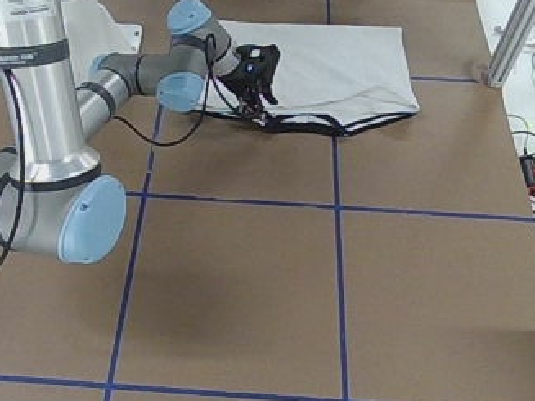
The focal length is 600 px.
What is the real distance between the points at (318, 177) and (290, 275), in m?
0.251
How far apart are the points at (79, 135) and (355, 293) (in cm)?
61.6
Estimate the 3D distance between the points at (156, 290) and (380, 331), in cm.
41.5
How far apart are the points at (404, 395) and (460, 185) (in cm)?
48.6
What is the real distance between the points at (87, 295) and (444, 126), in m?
0.865
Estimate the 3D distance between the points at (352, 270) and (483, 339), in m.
0.257
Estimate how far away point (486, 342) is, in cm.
106.7
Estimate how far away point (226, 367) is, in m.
1.042
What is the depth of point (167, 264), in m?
1.159
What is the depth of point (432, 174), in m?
1.294
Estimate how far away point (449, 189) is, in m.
1.268
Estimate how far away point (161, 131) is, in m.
1.359
